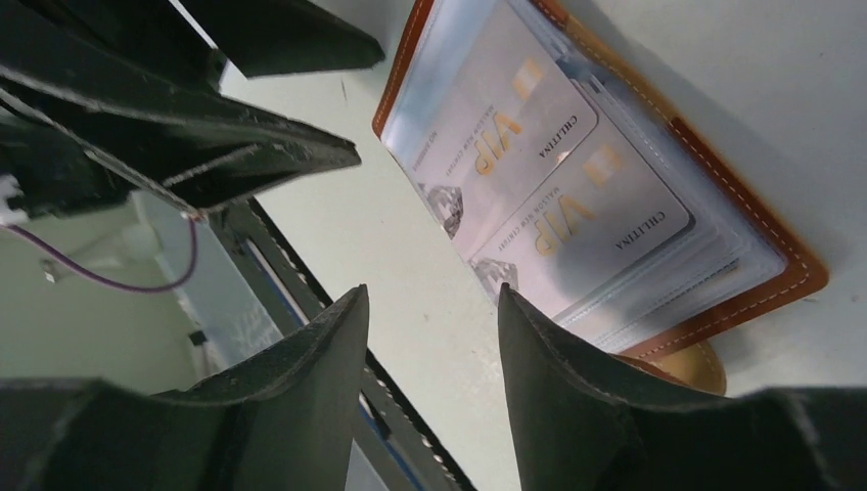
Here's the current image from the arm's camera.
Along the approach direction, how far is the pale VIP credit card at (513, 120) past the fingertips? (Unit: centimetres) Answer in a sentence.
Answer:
The gripper's remaining advance to be level with the pale VIP credit card at (513, 120) is 4.7 cm.
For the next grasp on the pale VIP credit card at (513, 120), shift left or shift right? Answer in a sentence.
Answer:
Horizontally, the pale VIP credit card at (513, 120) is offset from the gripper to the right.
